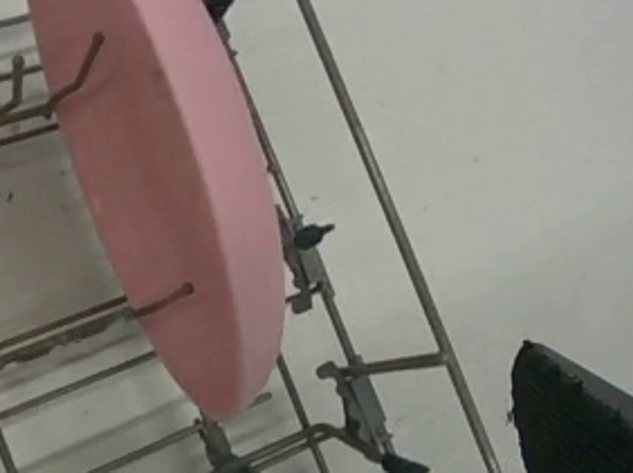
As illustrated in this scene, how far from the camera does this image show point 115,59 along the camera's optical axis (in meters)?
0.33

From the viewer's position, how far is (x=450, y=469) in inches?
18.93

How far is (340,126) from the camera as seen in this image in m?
0.50

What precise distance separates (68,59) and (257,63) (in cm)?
14.5

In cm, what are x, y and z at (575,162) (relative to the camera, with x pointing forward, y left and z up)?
(55.5, -16.2, 4.6)

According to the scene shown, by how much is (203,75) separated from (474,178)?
0.32 metres

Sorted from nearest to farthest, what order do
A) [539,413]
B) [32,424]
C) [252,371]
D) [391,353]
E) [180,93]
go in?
[539,413], [180,93], [252,371], [32,424], [391,353]

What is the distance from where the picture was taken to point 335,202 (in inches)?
19.22

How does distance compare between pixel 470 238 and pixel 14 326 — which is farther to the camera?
pixel 470 238

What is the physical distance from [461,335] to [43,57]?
27.1cm

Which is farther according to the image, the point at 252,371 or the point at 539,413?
the point at 252,371

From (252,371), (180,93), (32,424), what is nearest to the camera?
(180,93)

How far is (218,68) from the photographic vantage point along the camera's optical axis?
238 millimetres

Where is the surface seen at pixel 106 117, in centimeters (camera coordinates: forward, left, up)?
(36.6, 8.8, 5.0)

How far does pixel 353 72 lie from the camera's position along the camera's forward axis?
51.0cm

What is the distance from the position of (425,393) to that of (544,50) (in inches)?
9.27

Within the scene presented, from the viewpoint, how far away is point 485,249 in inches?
20.38

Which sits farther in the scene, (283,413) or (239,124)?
(283,413)

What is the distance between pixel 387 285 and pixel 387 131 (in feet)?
0.30

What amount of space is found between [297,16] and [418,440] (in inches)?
9.76

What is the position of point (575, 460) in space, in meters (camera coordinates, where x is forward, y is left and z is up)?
(0.118, -0.035, -0.030)

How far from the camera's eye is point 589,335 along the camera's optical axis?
1.745 ft

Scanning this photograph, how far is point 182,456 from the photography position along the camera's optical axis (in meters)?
0.43
